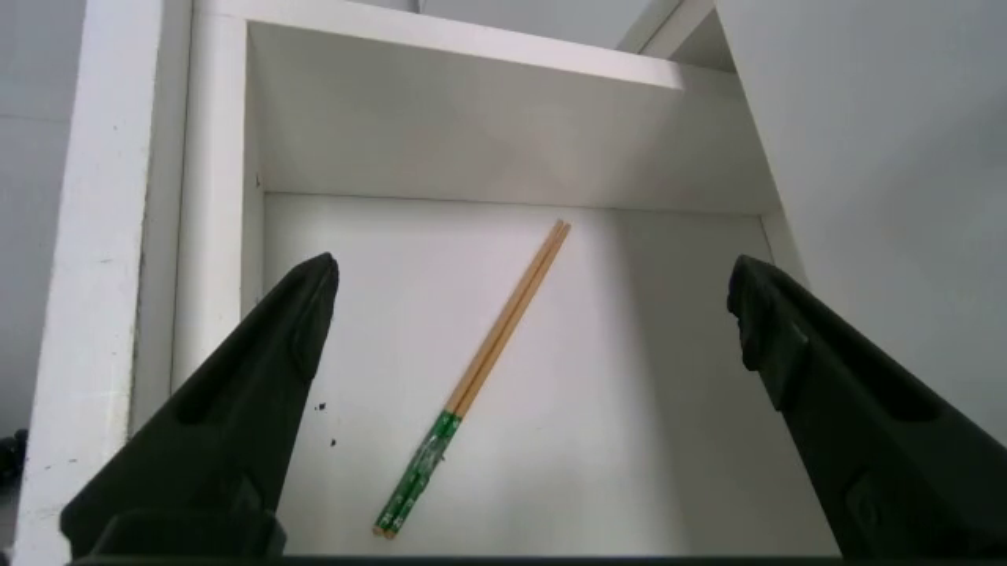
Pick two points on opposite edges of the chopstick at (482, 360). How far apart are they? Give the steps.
True span ≈ 22.7 cm
Endpoints: (383, 534), (562, 222)
Span in pixels = √((562 - 383)² + (534 - 222)²) = 360 px
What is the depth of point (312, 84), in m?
0.227
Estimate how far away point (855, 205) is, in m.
0.175
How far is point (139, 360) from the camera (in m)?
0.121
